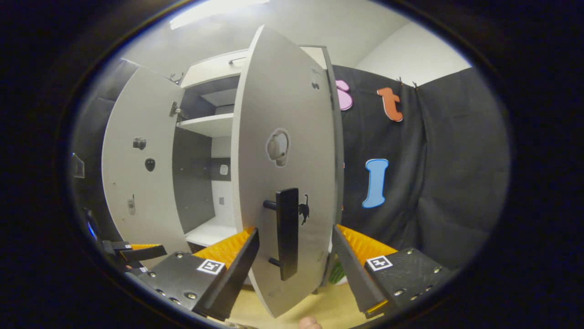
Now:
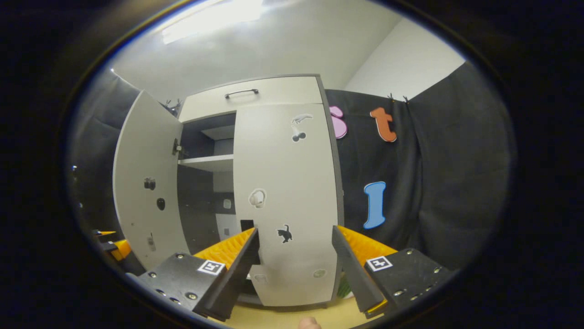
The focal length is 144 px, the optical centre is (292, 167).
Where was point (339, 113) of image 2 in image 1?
[345, 87]
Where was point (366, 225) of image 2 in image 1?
[365, 203]
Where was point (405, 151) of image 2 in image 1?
[410, 133]
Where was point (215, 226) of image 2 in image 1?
[210, 194]
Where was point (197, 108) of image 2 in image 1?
[200, 74]
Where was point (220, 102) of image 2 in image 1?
[224, 67]
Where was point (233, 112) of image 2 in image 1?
[237, 75]
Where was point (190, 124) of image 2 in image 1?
[191, 89]
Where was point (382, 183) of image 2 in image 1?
[385, 161]
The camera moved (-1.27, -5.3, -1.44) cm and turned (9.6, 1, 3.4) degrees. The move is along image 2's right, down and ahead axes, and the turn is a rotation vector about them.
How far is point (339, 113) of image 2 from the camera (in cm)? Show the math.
In image 1: (345, 87)
Lens distortion: too large to triangulate
Estimated depth ≈ 74.6 cm
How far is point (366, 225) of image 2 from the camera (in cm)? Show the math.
In image 1: (365, 203)
Lens distortion: too large to triangulate
Estimated depth ≈ 71.0 cm
